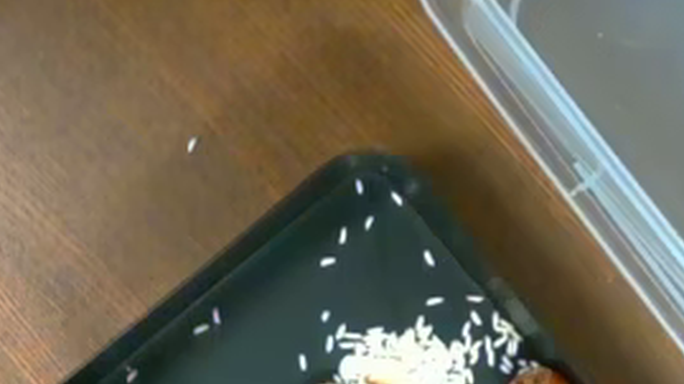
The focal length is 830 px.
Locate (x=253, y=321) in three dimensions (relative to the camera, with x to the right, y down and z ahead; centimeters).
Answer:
(-3.6, 5.2, 34.6)

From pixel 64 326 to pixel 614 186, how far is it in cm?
22.8

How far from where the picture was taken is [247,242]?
13.38 inches

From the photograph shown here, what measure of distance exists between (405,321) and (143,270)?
0.359 feet

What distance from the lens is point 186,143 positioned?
34.4 centimetres

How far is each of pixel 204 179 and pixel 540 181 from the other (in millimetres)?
139

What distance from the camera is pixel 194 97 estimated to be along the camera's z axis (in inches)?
13.51

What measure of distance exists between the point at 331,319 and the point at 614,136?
13.9 cm

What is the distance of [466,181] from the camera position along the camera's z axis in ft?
1.12

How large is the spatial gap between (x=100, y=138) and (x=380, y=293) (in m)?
0.13

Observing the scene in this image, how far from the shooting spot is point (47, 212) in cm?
34.8

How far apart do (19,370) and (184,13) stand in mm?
161

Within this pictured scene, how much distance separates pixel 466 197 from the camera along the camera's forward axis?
343 mm

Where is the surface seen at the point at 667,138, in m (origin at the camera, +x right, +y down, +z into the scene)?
(0.136, -0.022, 0.337)

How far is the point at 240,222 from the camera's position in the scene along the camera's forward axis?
0.35m

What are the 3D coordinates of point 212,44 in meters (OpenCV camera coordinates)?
(-0.053, -0.061, 0.341)

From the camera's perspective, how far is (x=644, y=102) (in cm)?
33.6

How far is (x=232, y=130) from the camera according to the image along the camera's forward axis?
34.3 cm
